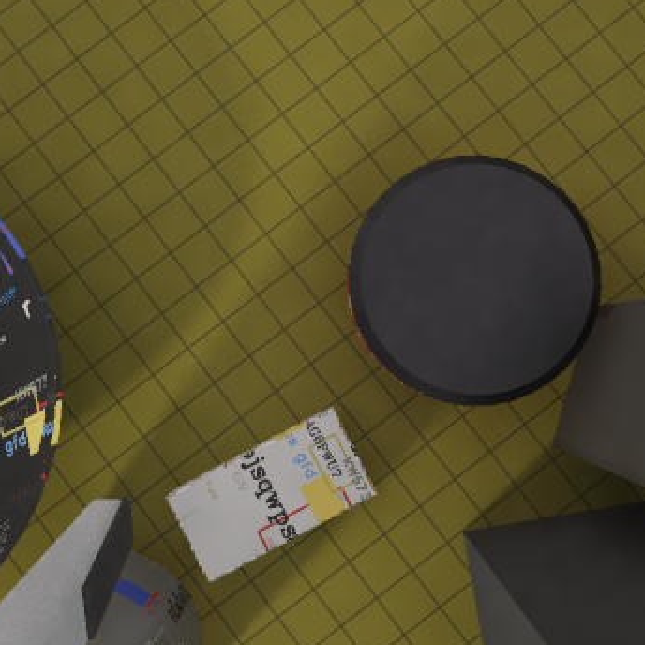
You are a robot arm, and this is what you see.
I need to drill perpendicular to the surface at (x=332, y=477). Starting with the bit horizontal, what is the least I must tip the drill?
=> 90 deg
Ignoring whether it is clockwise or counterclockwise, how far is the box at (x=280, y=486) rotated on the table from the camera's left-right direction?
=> 28 deg
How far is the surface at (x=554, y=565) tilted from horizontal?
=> 90 deg
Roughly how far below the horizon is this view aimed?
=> 88 deg
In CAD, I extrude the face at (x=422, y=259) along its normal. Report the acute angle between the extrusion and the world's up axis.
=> 0 deg
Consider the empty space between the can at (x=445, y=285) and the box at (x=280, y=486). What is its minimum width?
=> 23 millimeters
